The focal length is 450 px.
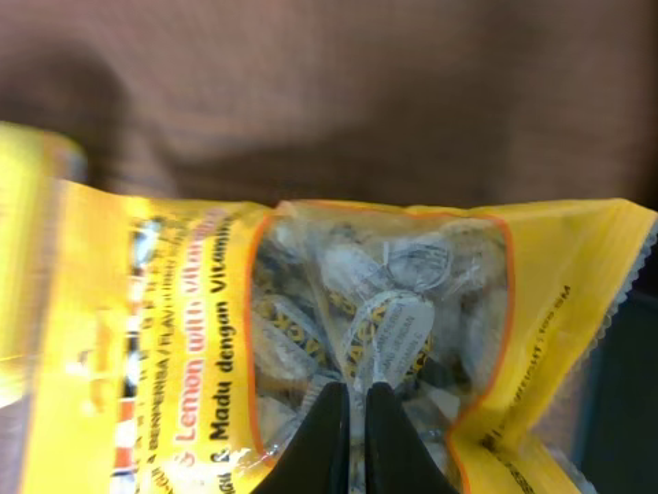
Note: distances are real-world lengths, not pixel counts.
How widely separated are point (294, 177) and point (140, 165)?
0.061 meters

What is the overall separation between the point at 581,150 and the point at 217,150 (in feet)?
0.478

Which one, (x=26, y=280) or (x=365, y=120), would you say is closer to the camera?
(x=26, y=280)

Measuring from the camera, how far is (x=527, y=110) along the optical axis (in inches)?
6.78

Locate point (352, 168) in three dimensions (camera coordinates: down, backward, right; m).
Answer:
(-0.031, -0.177, 0.010)

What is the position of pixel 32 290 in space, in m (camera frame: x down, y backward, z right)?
(0.014, -0.145, -0.094)

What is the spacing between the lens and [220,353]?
0.390 ft

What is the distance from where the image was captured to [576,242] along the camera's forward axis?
117 millimetres

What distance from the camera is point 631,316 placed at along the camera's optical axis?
6.32 inches

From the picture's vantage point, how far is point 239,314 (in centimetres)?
12.0

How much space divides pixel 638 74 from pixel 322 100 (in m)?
0.126

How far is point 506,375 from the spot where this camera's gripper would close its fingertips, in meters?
0.045

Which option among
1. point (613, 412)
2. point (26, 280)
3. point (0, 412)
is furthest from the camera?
point (0, 412)

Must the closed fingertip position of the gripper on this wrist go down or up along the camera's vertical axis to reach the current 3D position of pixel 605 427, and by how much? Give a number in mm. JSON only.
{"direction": "down", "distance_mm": 37}

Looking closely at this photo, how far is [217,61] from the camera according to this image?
175 mm

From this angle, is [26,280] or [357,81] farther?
[357,81]

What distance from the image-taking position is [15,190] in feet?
0.445

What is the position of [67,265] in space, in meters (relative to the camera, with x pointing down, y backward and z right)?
(0.006, -0.147, -0.083)

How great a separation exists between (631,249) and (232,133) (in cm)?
14.2

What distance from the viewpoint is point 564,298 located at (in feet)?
0.380

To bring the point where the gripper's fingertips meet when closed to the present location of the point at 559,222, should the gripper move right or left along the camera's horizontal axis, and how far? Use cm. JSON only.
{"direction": "right", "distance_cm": 5.9}

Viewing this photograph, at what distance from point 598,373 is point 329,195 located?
5.22 inches

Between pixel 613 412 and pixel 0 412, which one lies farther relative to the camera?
pixel 0 412

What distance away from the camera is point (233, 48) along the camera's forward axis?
0.573 feet

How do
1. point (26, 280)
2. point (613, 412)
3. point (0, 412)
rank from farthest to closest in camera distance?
point (0, 412)
point (613, 412)
point (26, 280)

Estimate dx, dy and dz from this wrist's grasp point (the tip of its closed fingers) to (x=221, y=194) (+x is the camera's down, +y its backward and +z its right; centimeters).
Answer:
(-5.5, -8.5, -4.7)
